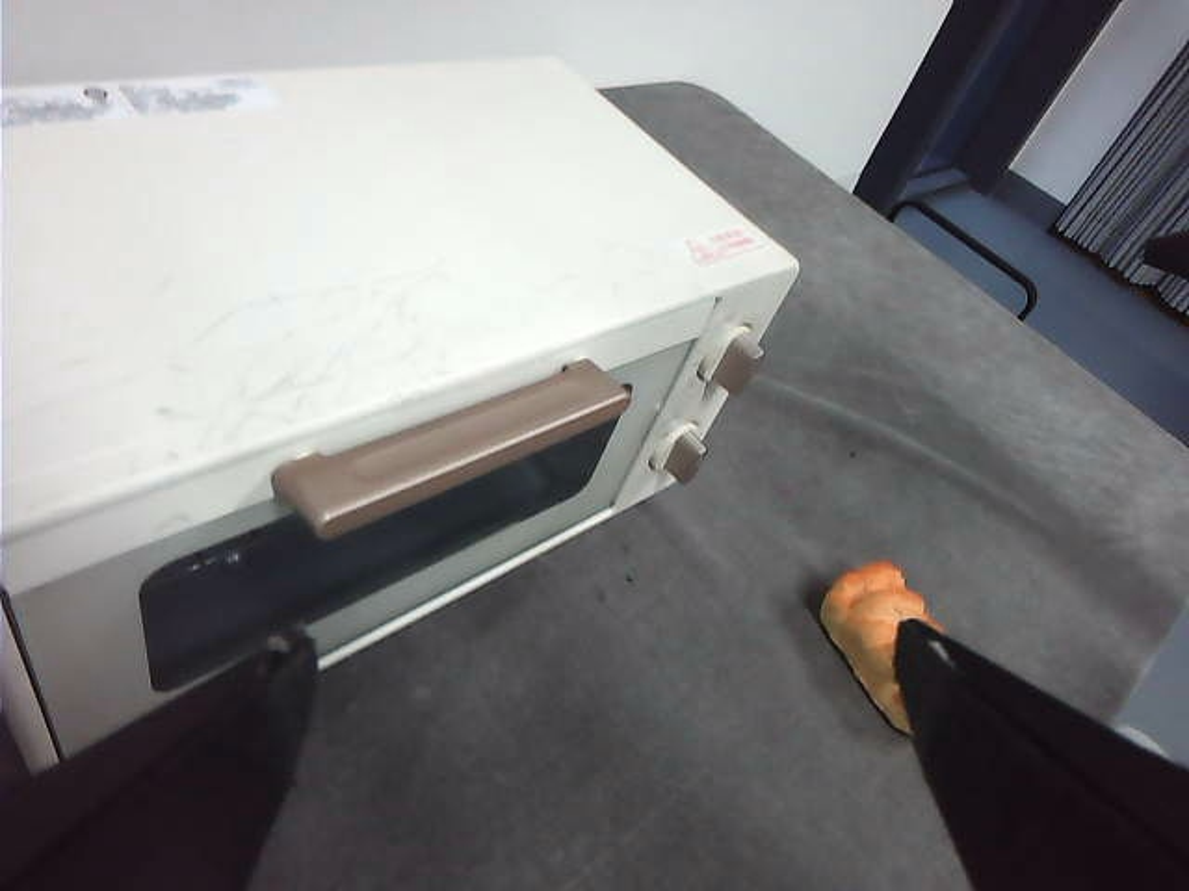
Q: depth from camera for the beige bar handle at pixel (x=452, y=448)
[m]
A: approximately 0.285m
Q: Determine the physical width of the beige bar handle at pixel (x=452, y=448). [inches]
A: approximately 1.0in
